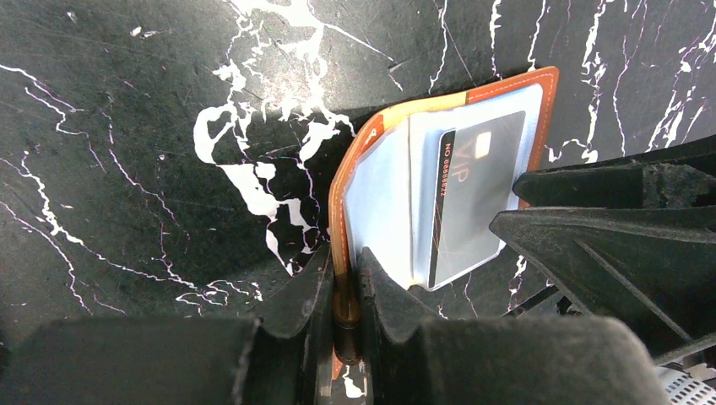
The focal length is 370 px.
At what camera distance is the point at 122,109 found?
0.112 metres

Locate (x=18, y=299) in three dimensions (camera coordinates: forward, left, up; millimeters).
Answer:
(124, 114, -32)

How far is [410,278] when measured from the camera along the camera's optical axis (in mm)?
195

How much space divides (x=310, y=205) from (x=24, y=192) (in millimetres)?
95

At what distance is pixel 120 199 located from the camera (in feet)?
0.405

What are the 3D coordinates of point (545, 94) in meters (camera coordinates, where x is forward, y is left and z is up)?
(0.177, -0.095, 0.055)

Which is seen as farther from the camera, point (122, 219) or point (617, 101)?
point (617, 101)

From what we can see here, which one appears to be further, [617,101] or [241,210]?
[617,101]

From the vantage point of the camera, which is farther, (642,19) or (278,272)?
(642,19)

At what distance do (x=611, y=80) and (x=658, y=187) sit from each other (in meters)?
0.081

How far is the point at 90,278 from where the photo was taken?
0.131 metres

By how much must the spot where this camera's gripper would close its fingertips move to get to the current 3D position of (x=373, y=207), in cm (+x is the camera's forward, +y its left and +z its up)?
(0.6, -1.2, 1.7)

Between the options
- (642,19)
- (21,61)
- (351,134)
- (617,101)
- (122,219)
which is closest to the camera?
(21,61)

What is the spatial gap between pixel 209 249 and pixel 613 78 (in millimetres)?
231

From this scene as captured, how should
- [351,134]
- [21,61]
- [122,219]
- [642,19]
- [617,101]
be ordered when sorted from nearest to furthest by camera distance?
[21,61]
[122,219]
[351,134]
[642,19]
[617,101]

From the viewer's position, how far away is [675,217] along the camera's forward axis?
4.81 inches

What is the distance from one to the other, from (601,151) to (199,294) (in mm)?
248

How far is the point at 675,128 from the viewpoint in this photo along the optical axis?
0.846 ft

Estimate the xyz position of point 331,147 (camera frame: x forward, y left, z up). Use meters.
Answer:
(0.148, 0.008, 0.024)

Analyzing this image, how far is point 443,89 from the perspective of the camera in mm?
159

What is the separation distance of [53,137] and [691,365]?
23.4 cm

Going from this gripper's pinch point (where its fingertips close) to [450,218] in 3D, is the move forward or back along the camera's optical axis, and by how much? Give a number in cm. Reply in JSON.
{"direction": "forward", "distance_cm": 3.2}

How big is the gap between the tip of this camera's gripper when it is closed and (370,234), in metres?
0.015

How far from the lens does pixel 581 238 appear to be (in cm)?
14.4

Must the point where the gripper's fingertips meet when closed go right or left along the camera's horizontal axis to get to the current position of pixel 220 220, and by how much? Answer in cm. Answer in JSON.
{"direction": "left", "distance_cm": 4.9}

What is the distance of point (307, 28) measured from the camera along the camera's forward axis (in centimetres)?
12.4

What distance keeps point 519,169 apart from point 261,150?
0.443 ft
